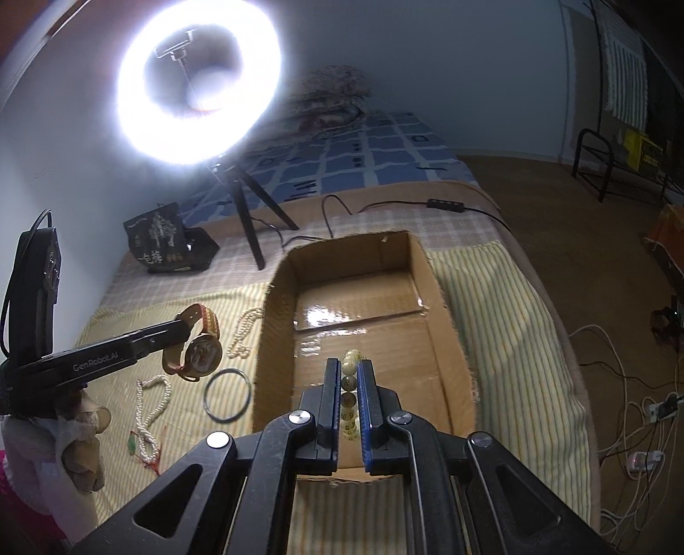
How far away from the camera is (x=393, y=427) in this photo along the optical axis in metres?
0.073

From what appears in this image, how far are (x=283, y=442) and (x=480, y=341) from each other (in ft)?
0.844

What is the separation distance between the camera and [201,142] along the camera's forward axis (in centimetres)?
30.3

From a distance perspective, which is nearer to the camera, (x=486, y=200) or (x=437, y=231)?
(x=437, y=231)

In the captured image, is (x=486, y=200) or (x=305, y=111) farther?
(x=305, y=111)

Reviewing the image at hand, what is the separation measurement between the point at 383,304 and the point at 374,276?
50 millimetres

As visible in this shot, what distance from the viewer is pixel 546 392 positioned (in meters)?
0.201

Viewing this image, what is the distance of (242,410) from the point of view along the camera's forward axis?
0.861 ft

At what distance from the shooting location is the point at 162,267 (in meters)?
0.476

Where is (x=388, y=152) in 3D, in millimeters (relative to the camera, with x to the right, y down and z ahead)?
(140, -460, 740)

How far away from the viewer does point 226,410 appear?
265mm

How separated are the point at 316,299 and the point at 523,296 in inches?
10.62

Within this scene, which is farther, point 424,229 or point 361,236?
point 424,229

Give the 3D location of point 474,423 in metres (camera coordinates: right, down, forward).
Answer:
(0.093, 0.091, 0.155)

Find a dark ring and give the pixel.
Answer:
(226,394)

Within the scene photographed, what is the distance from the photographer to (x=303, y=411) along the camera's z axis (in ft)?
0.265

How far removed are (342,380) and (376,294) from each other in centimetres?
21.1

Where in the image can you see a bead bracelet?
(351,385)

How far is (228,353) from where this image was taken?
1.049 ft
